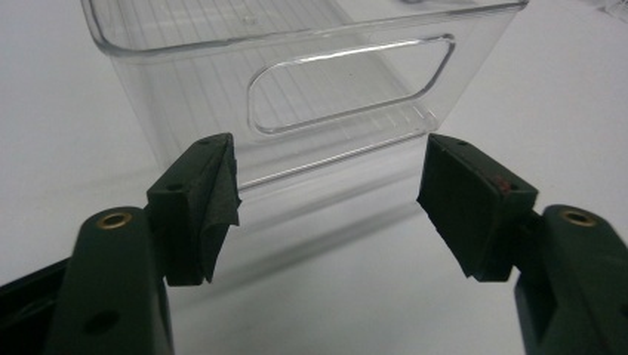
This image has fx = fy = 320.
Identify whichever of the point at (551, 104) and the point at (323, 48) lies farther from the camera. Tell me briefly. Answer: The point at (551, 104).
Identify whichever of the point at (525, 61) and the point at (175, 244) lies farther from the camera. Tell me briefly. Answer: The point at (525, 61).
Identify whichever of the point at (510, 120) and the point at (507, 309) lies farther from the camera. Tell me briefly. Answer: The point at (510, 120).
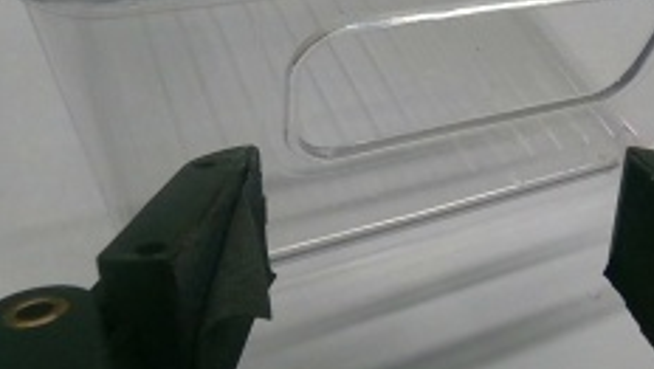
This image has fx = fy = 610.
Identify whichever of the point at (147, 305) and the point at (559, 66) lies farther from the camera. Tell me briefly. Answer: The point at (559, 66).
Identify whichever of the point at (311, 97) and the point at (297, 215) lies farther from the camera. Tell me briefly. Answer: The point at (311, 97).
Identify whichever of the point at (514, 263) and the point at (85, 345) lies farther from the camera. Tell me briefly. Answer: The point at (514, 263).
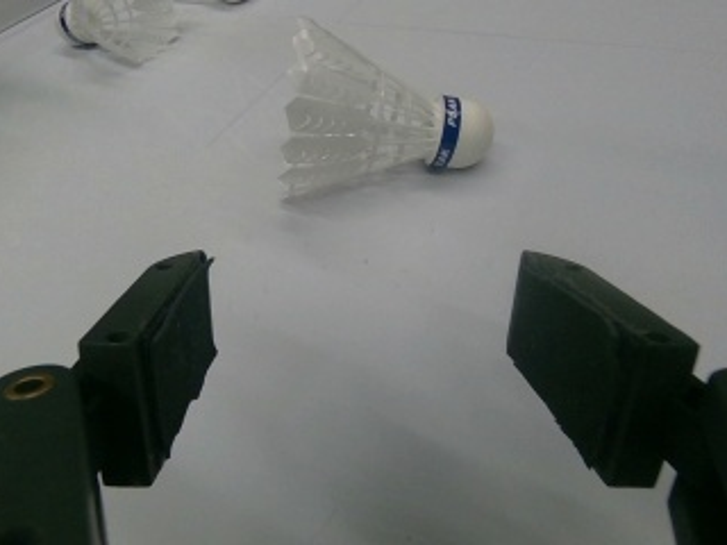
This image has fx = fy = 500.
Identify whichever of the point at (316, 443) and the point at (684, 303) lies farther from the camera. Tell me briefly. Answer: The point at (684, 303).
Identify whichever of the point at (503, 362) and the point at (634, 255) lies farther from the camera. Tell me briefly. Answer: The point at (634, 255).
Identify whichever of the point at (469, 273) and the point at (444, 430) lies farther from the camera. Tell me briefly. Answer: The point at (469, 273).
